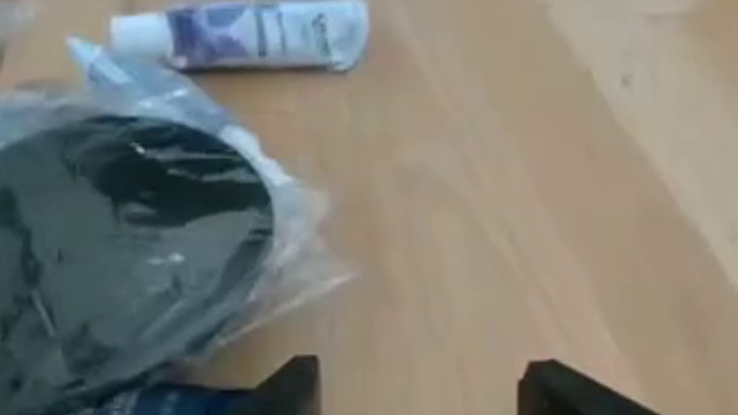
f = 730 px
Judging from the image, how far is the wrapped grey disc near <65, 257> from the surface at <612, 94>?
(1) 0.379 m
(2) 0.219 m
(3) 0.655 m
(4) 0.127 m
(2) 0.219 m
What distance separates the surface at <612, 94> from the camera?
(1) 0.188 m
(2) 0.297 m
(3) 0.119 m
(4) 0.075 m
(2) 0.297 m
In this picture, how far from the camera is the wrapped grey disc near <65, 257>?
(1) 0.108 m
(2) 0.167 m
(2) 0.167 m
